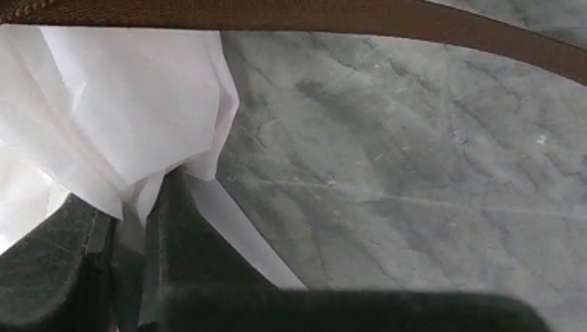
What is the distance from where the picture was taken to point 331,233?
14.3 centimetres

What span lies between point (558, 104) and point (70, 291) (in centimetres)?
7.8

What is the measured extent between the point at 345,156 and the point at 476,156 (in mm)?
23

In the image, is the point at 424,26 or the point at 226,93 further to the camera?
the point at 226,93

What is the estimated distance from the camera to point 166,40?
0.105 meters

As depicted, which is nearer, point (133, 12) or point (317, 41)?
point (133, 12)

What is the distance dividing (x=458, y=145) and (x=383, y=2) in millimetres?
32

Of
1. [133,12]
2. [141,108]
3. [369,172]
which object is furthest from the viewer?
[369,172]

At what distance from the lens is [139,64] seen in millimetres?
101

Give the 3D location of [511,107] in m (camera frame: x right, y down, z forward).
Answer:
(0.034, -0.010, 0.112)

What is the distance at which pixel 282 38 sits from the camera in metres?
0.119

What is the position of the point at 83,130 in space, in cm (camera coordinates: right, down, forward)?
(-3.3, -0.5, 10.1)

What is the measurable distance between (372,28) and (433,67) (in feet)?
0.052

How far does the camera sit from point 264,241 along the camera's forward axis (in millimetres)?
149

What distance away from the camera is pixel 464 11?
10.2cm

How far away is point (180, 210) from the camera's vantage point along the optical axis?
0.105m

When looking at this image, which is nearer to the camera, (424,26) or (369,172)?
(424,26)

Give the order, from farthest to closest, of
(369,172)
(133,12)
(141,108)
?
(369,172), (141,108), (133,12)

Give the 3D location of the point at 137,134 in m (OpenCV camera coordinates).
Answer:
(-0.025, -0.005, 0.105)

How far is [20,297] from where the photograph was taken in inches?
2.71

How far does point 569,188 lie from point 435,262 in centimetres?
3.1

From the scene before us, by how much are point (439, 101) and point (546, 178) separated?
21mm

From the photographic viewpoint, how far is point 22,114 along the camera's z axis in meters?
0.093
